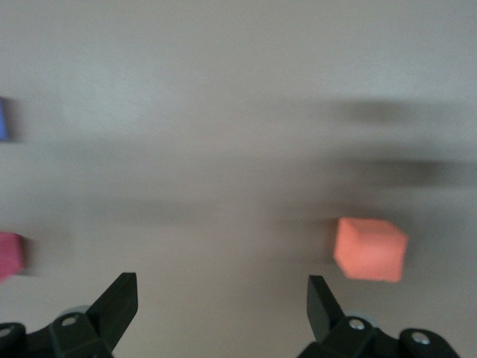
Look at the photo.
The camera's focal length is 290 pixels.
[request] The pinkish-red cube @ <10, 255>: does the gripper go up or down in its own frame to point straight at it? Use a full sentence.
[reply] To aim directly at the pinkish-red cube @ <10, 255>, the end effector must shift, in its own frame, down.
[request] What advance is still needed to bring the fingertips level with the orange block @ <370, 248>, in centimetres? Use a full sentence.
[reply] Along the gripper's pointing direction, the orange block @ <370, 248> lies ahead of the fingertips by 17.6 centimetres.
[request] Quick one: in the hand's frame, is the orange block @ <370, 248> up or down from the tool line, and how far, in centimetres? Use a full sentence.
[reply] The up/down move of the end effector in its own frame that lines it up with the orange block @ <370, 248> is 3.3 centimetres down.
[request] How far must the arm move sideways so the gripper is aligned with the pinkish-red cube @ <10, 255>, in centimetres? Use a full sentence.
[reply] Seen from the wrist camera, the pinkish-red cube @ <10, 255> is offset from the fingertips by 33.0 centimetres left.
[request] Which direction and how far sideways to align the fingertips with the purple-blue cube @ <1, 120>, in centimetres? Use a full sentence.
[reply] With respect to the gripper tips, the lateral displacement of the purple-blue cube @ <1, 120> is 32.1 centimetres left.
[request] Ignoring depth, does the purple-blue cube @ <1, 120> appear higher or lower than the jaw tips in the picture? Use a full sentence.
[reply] The purple-blue cube @ <1, 120> is higher in the picture.
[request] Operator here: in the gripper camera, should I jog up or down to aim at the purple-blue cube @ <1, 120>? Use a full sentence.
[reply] To point straight at the purple-blue cube @ <1, 120>, the robot's hand shifts in its camera picture up.
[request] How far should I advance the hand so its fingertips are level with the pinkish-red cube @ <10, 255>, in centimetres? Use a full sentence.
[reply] The remaining forward travel before the fingers are even with the pinkish-red cube @ <10, 255> is 25.3 centimetres.
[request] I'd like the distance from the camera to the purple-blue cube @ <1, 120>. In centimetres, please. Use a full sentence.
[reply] Looking through the camera, the purple-blue cube @ <1, 120> is about 39.6 centimetres away.
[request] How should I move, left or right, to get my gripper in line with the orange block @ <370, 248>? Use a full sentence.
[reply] With respect to the fingers, the orange block @ <370, 248> is located on the right.
